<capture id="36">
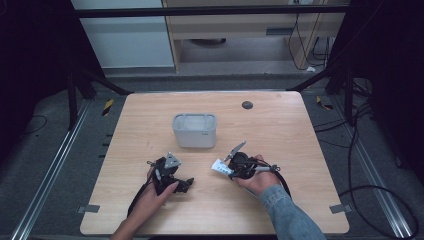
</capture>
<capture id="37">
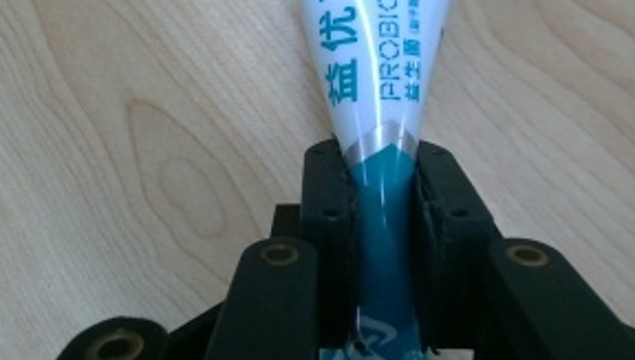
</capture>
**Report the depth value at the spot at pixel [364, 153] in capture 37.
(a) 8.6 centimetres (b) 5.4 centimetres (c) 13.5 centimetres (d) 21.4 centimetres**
(a) 8.6 centimetres

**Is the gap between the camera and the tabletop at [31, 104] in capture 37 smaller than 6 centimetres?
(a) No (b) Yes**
(a) No

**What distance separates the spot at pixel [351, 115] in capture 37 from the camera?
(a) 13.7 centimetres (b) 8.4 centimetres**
(b) 8.4 centimetres

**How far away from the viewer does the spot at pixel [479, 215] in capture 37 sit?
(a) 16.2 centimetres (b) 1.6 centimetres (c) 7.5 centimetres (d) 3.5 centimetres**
(c) 7.5 centimetres

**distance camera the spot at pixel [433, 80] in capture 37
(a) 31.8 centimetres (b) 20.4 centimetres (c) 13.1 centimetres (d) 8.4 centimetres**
(c) 13.1 centimetres

